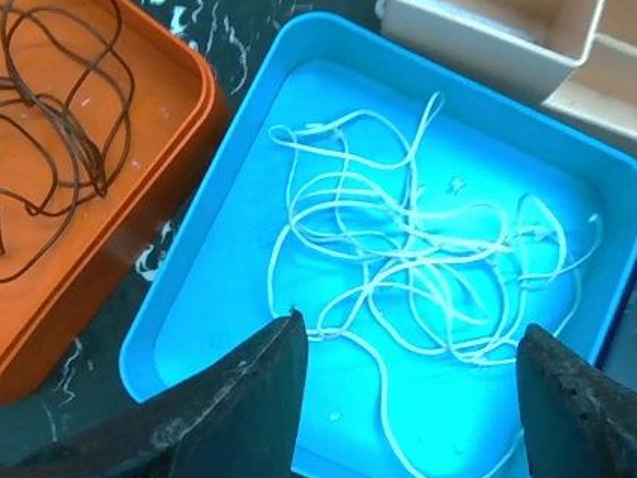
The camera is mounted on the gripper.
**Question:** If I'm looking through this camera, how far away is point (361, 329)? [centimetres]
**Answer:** 32.3 cm from the camera.

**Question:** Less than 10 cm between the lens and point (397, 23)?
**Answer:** No

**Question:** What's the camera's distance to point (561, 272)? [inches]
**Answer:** 12.7 in from the camera.

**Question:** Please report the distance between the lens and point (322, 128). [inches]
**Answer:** I'd say 12.6 in.

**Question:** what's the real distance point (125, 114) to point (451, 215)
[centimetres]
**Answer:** Approximately 16.9 cm.

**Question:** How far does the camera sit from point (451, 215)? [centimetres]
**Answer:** It's about 32.7 cm away.

